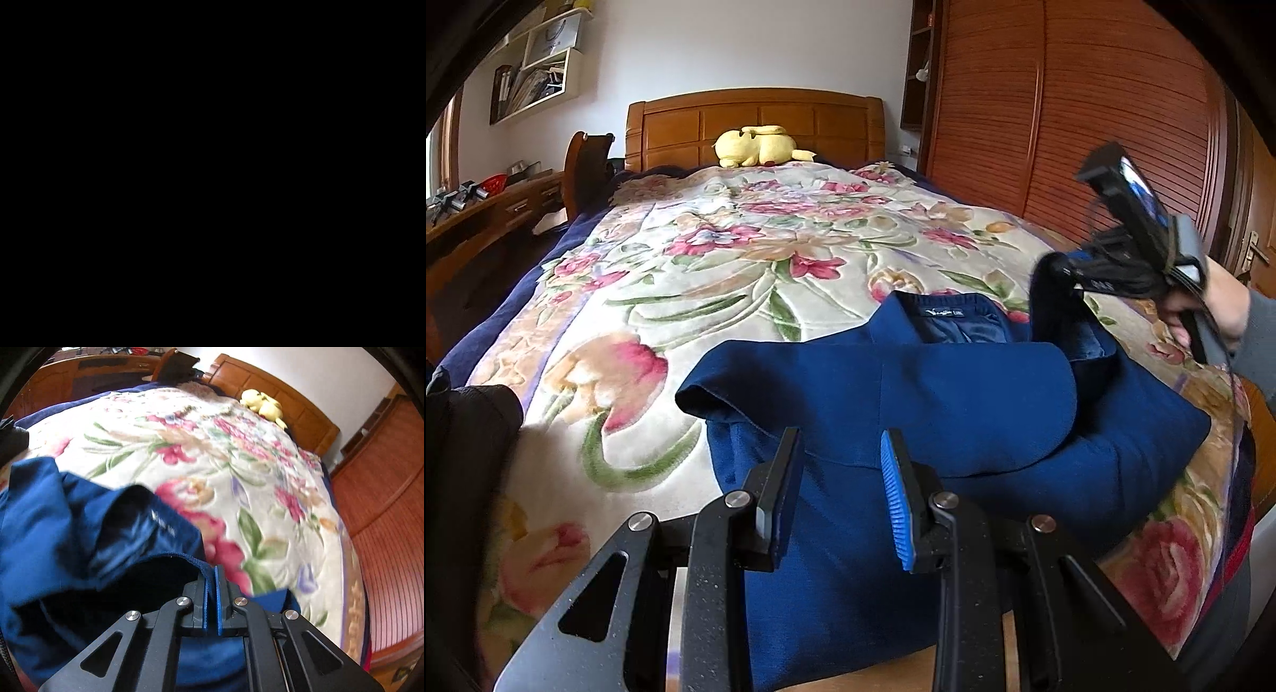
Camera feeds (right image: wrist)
- From the point at (949, 174), how far is the point at (723, 196) in centimeters? No need to be exact. Write numbers in words.
- One hundred centimetres.
- From the floral blanket @ (681, 277), how far is the dark blue coat @ (931, 405) in centimeters? No need to be exact. Write numbers in words.
- Forty centimetres.
- From the wooden headboard @ (756, 115), how far is the yellow plush toy @ (758, 145) in centimeters? No need to be exact. Write numbers in words.
- Thirty-one centimetres.
